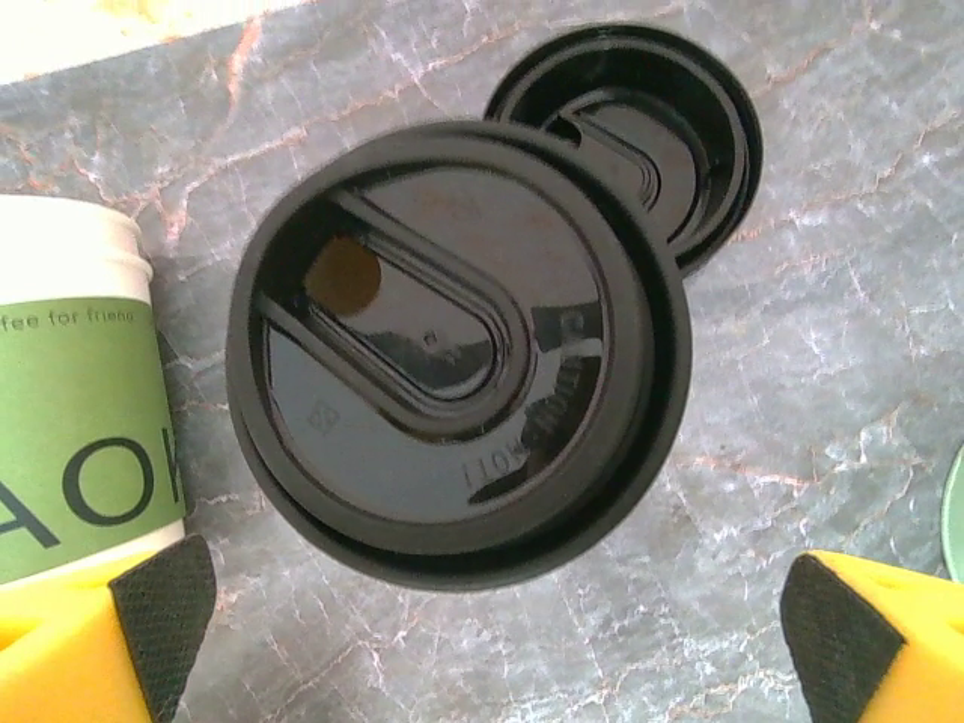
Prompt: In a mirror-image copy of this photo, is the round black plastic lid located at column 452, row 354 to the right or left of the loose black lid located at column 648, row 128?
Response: right

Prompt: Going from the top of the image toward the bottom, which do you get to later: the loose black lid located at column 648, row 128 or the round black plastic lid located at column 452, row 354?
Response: the round black plastic lid

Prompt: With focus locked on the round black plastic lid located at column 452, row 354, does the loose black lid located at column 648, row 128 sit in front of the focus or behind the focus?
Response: behind the focus

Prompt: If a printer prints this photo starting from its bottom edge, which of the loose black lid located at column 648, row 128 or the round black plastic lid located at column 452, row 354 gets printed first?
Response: the round black plastic lid

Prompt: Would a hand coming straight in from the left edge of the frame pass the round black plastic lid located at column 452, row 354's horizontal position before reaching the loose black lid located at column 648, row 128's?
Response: yes

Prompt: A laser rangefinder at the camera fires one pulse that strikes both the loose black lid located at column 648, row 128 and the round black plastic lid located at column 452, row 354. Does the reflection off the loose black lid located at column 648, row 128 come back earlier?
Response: no

